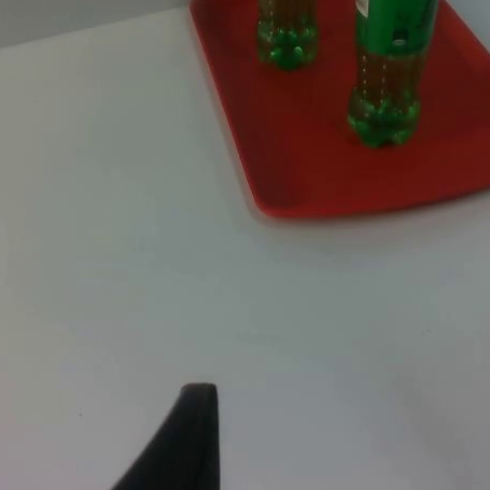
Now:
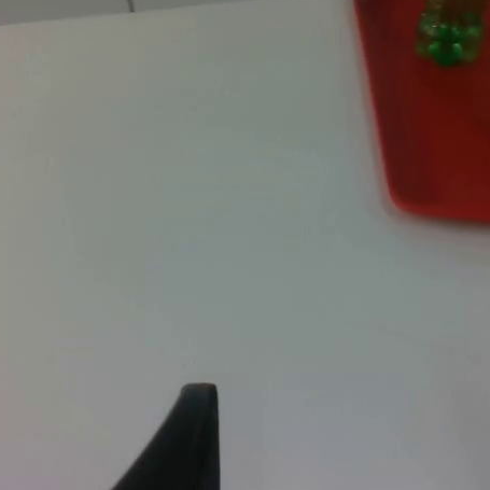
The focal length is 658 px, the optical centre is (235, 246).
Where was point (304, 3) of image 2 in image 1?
[143, 25]
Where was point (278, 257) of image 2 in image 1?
[157, 284]
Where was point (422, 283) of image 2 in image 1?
[301, 283]
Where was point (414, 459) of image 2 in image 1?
[320, 458]
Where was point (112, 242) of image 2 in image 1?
out of view
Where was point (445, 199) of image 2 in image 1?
[309, 198]
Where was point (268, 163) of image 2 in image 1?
[133, 189]
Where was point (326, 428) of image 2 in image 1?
[232, 447]
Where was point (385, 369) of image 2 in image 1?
[279, 375]
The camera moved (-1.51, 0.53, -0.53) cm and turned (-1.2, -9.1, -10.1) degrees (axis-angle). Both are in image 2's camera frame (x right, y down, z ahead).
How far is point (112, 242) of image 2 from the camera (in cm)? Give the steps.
Same point in image 1: out of view, so can't triangulate
Depth by eye ≈ 52.7 cm
